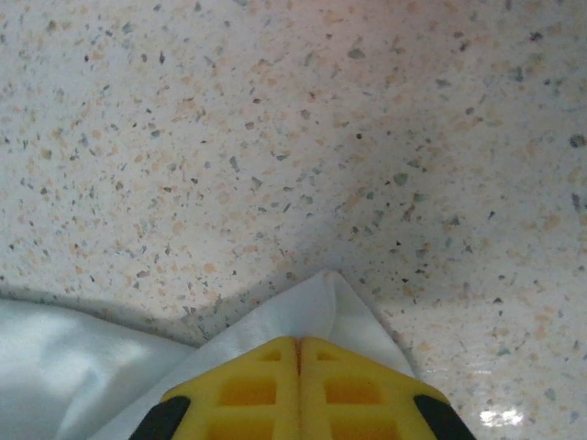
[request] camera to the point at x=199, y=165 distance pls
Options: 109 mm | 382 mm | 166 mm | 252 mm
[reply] 109 mm
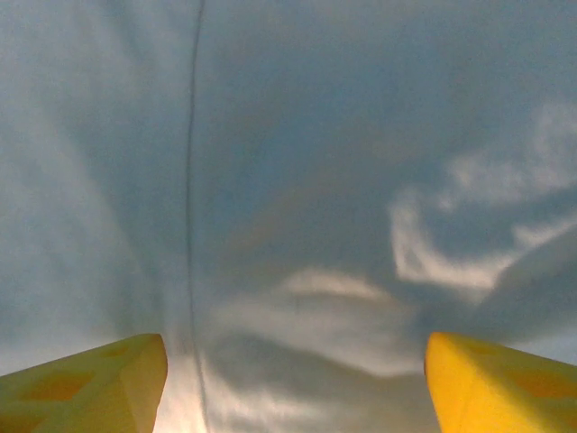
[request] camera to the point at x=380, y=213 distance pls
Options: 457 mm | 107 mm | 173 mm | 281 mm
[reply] 107 mm
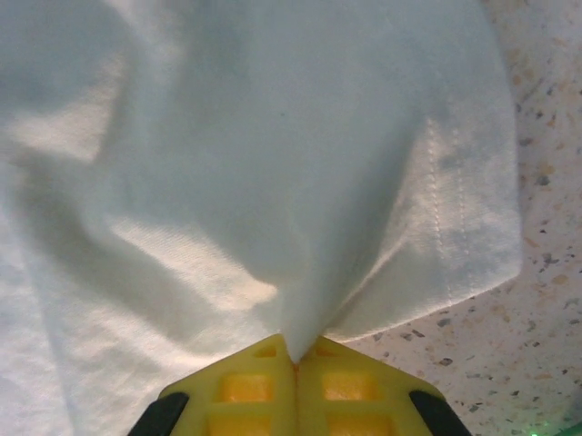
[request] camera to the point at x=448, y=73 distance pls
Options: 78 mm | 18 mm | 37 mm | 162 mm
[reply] 78 mm
